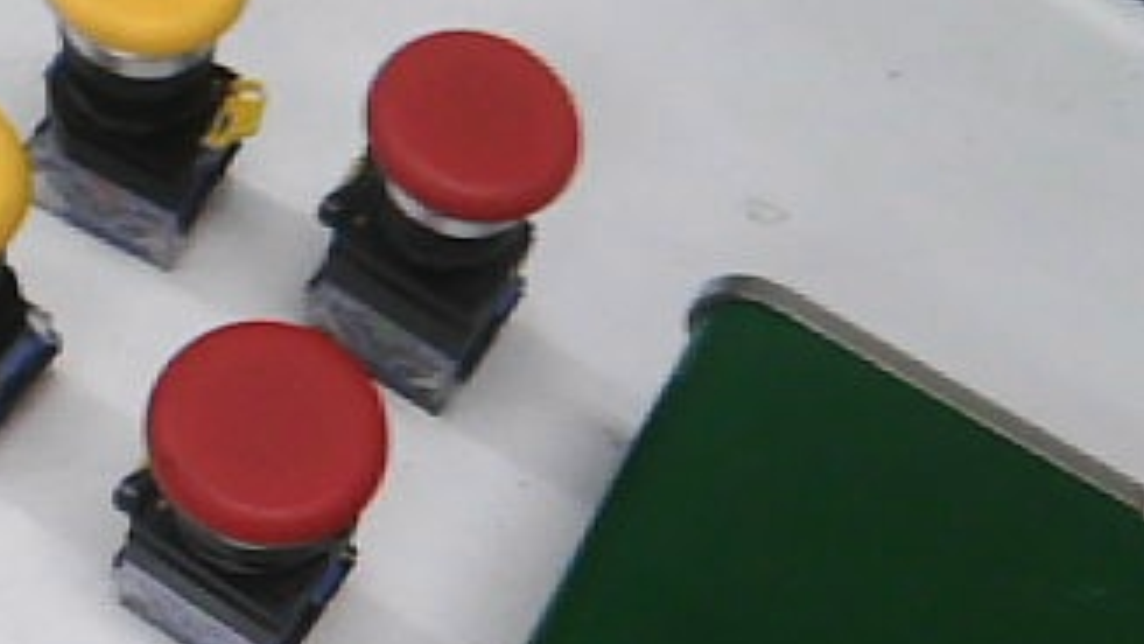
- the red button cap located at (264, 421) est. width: 3.6 centimeters
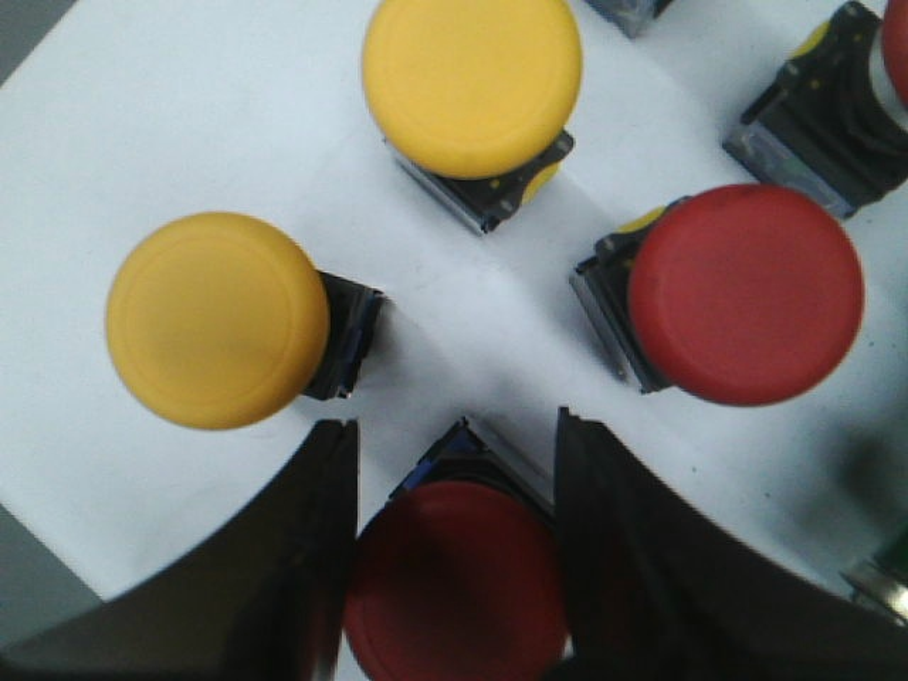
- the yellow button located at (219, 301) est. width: 3.8 centimeters
